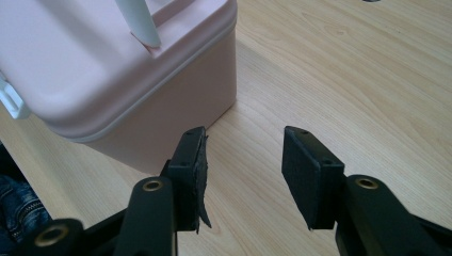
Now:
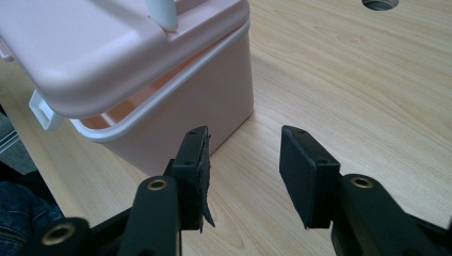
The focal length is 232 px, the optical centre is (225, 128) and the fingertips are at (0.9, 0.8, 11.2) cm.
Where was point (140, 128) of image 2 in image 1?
[122, 128]
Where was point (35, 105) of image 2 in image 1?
[1, 89]
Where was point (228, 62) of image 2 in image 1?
[212, 59]
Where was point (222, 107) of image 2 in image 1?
[204, 100]
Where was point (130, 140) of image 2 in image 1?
[112, 138]
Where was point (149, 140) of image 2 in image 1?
[133, 137]
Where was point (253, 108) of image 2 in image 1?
[235, 97]
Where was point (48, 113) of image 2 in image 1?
[17, 100]
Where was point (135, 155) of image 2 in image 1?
[119, 151]
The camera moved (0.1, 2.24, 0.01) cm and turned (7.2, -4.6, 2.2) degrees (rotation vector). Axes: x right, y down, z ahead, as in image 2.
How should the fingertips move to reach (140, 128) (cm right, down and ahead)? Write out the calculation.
In image 1: (122, 128)
Lens distortion: small
Corrected for the turn = (122, 128) rotated by (-7.2, 4.6, -2.2) degrees = (143, 160)
Shift in y = 160 − 128 = 32 px
Pixels from centre = 160 − 128 = 32 px
Depth = (focal length × move down − pixels from centre × move ahead) / shift = (232 × 2.24 − 32 × 0.01) / 32 = (519.68 − 0.32) / 32 = 519.36 / 32 = 16.2 cm
Right of the camera = (x − centre x) × depth / focal length = (140 − 225) × 16.2 / 232 = -5.9 cm
Down from the camera = (y − centre y) × depth / focal length = (128 − 128) × 16.2 / 232 = 0.0 cm
Offset = (right, down, depth) − fingertips = (-5.9, 0.0, 16.2) − (0.9, 0.8, 11.2) = (-6.8, -0.8, 5.0) cm
Between the fingers? no
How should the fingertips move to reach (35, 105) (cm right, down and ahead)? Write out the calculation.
In image 1: (1, 89)
Lens distortion: small
Corrected for the turn = (1, 89) rotated by (-7.2, 4.6, -2.2) degrees = (36, 128)
Shift in y = 128 − 105 = 23 px
Pixels from centre = 128 − 128 = 0 px
Depth = (focal length × move down − pixels from centre × move ahead) / shift = (232 × 2.24 − 0 × 0.01) / 23 = (519.68 − 0) / 23 = 519.68 / 23 = 22.6 cm
Right of the camera ≈ -18.7 cm
Down from the camera ≈ -2.3 cm
Offset = (right, down, depth) − fingertips = (-18.7, -2.3, 22.6) − (0.9, 0.8, 11.2) = (-19.6, -3.1, 11.4) cm
Between the fingers? no
